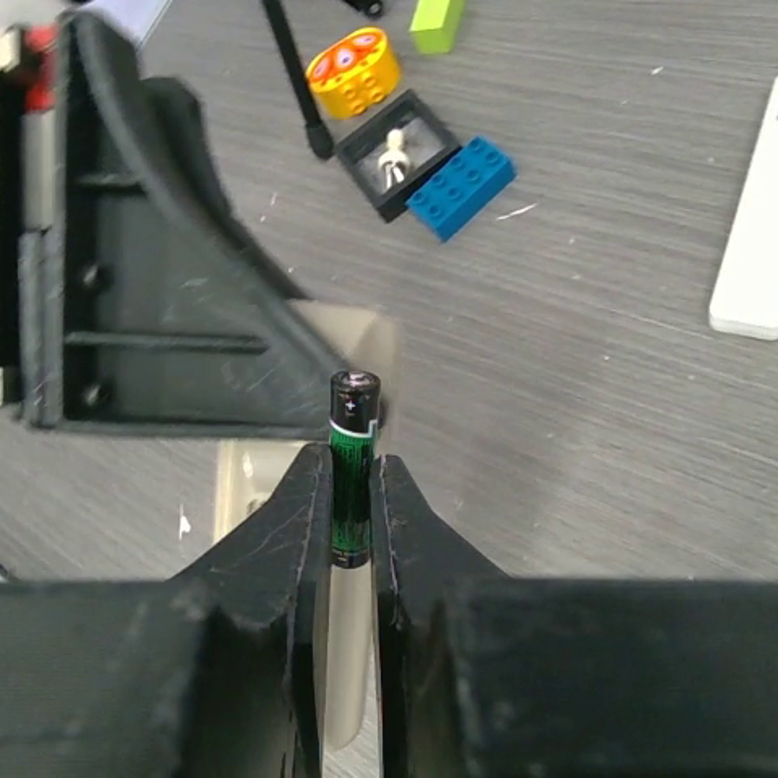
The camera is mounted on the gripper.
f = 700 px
<question>Suppose something hits the green-printed battery at pixel (355, 388) on the side next to the blue brick at pixel (475, 174). Does the green-printed battery at pixel (355, 388) move left or right in the image?</question>
<answer>left</answer>
<question>Two claims: the blue brick at pixel (475, 174) is to the left of the green-printed battery at pixel (355, 388), or the blue brick at pixel (475, 174) is to the right of the green-printed battery at pixel (355, 388), from the camera's view. Which direction appears in the false claim: right or left?</question>
<answer>left</answer>
<question>First claim: the blue brick at pixel (475, 174) is nearer the camera than the green-printed battery at pixel (355, 388). Second claim: the green-printed battery at pixel (355, 388) is nearer the camera than the blue brick at pixel (475, 174). Which is true, the second claim or the first claim?</question>
<answer>the second claim</answer>
<question>Scanning upward from the bottom edge of the image, which of the green-printed battery at pixel (355, 388) or the blue brick at pixel (475, 174) do you hit first?</question>
<answer>the green-printed battery</answer>
